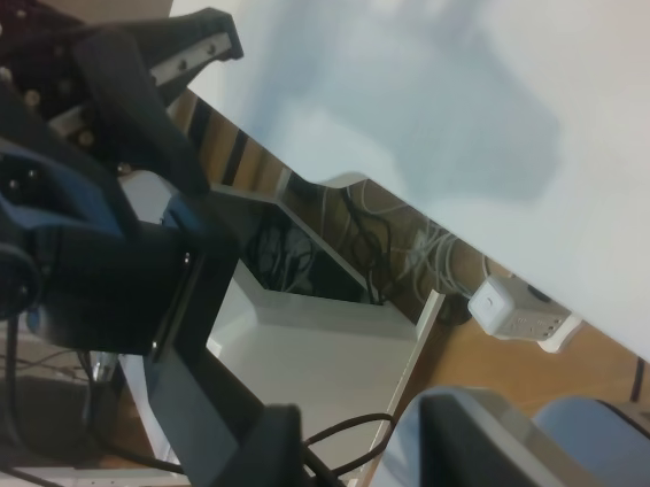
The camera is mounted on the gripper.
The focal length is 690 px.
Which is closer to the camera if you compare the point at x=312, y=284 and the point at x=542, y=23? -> The point at x=542, y=23.
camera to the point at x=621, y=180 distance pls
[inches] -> 10.2 inches.
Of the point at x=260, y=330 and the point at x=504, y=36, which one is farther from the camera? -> The point at x=260, y=330.
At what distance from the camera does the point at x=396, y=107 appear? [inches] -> 14.9 inches.
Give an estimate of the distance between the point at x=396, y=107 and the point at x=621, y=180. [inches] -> 5.9 inches.
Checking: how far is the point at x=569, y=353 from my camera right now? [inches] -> 31.2 inches.
